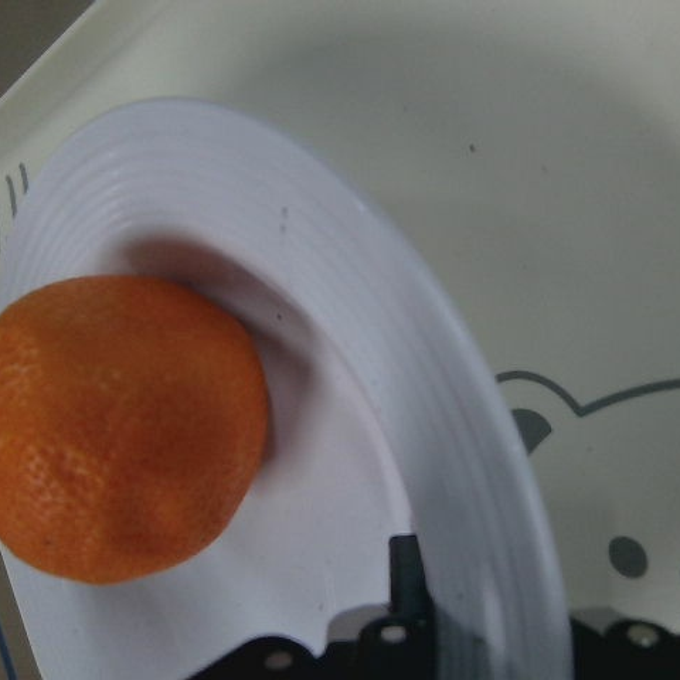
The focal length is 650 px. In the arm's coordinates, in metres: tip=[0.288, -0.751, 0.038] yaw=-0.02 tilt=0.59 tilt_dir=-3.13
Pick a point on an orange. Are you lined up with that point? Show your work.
Orange: pixel (115, 393)
Going straight down, the gripper lands at: (483, 540)
Offset right in the picture ≈ -0.043 m
Offset up in the picture ≈ 0.052 m
Picture right, in the arm's axes = (cos(yaw), sin(yaw)) = (cos(-0.02), sin(-0.02)) = (1.000, -0.020)
Picture up, in the arm's axes = (-sin(yaw), cos(yaw)) = (0.020, 1.000)
Move = offset right × picture right + offset up × picture up = -0.043 × (1.000, -0.020) + 0.052 × (0.020, 1.000) = (-0.042, 0.053) m
Goal = tip + move = (0.288, -0.751) + (-0.042, 0.053) = (0.246, -0.698) m
Distance to move = √((-0.042)² + 0.053²) = 0.068 m
Lined up (within 0.02 m)? 0.068 ≥ 0.02, so no
